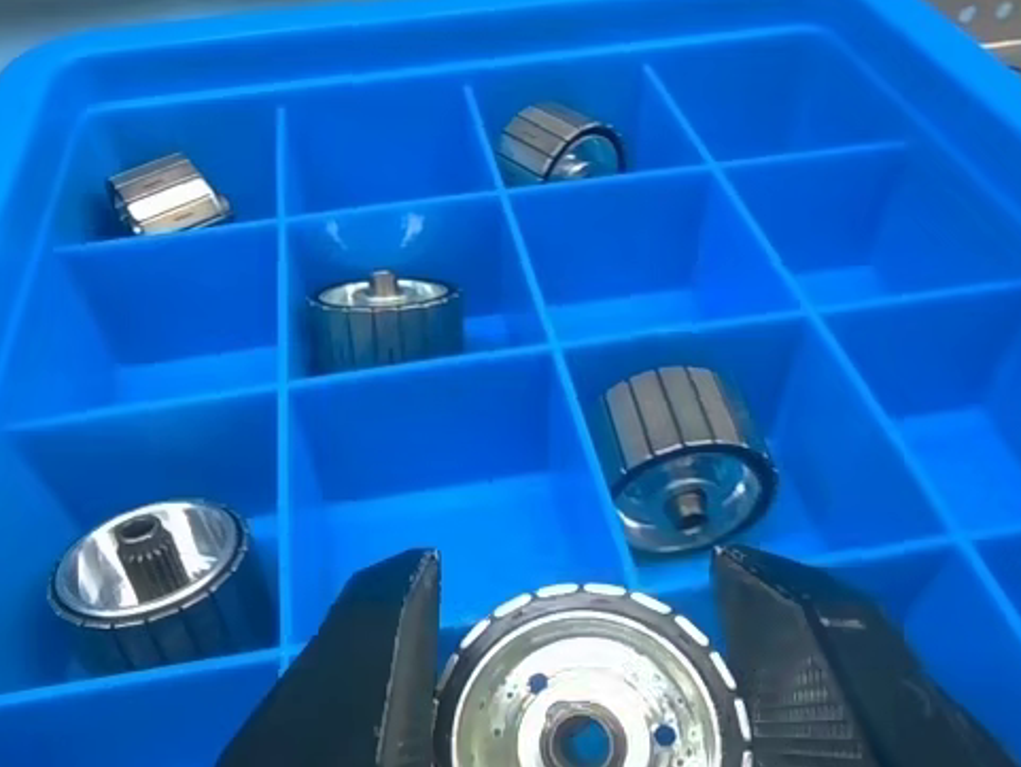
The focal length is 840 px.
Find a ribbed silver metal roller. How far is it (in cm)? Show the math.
Location: (160, 585)
Edge pixels: (53, 606), (257, 565)
Apparent span = √((257 − 53)² + (606 − 565)²) = 208 px
True span ≈ 3.3 cm
Distance from the camera = focal length × true span / apparent span = 840 × 3.3 / 208 = 13.3 cm
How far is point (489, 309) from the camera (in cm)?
21.0
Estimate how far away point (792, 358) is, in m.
0.171
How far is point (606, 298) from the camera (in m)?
0.213
